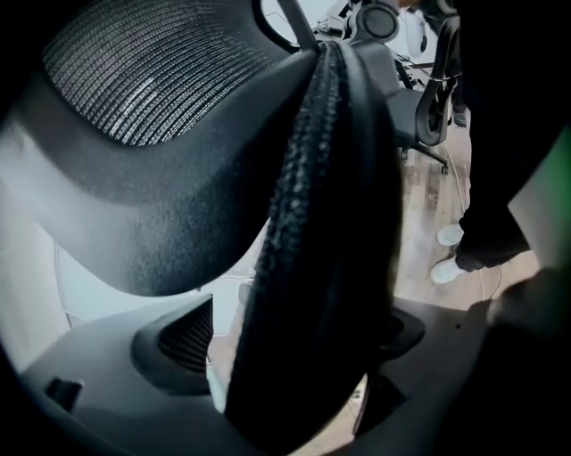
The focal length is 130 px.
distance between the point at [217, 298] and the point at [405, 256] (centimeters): 179.5
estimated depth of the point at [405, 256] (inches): 25.9
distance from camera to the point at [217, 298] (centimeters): 134.9
